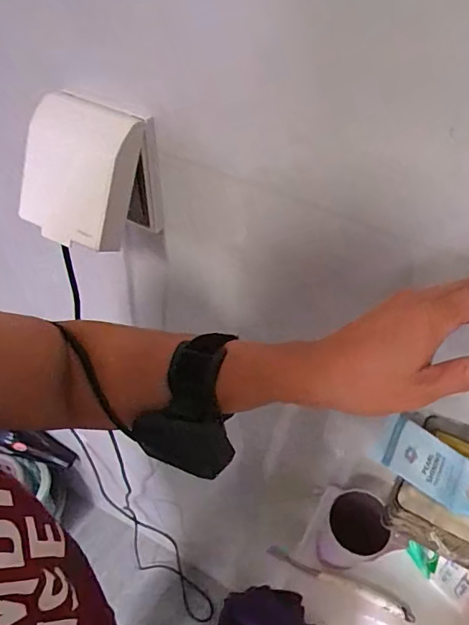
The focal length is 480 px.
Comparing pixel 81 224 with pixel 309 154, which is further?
pixel 81 224

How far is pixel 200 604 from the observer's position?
122.4cm

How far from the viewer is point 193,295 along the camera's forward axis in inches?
22.57

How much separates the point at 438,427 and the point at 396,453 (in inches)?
2.78

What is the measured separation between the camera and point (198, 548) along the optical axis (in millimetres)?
1214

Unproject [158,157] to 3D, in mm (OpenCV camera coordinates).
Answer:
(-69, -142, 464)

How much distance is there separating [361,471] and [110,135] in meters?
0.479

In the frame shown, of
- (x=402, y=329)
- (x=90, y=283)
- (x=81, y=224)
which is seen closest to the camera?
(x=402, y=329)

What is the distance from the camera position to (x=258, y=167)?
1.422 feet

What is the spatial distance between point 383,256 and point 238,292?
0.187 metres

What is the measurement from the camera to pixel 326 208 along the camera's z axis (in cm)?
41.8

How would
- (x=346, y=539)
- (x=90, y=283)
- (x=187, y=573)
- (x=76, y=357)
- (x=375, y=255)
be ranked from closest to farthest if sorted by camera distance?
(x=76, y=357) → (x=375, y=255) → (x=346, y=539) → (x=90, y=283) → (x=187, y=573)

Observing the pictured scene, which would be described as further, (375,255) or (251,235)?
(251,235)

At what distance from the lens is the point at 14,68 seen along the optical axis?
51.9 centimetres

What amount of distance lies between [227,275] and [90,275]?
0.181 metres

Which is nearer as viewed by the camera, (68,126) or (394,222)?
(394,222)

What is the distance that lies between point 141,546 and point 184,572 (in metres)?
0.138

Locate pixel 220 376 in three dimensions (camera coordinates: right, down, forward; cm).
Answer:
(-0.9, 4.3, 32.1)

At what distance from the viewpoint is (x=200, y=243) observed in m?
0.524

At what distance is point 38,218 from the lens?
0.467 meters

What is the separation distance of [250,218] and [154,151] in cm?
10.6

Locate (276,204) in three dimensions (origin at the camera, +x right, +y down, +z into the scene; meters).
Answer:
(0.040, -0.098, 0.452)

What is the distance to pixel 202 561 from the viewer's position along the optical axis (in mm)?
1224
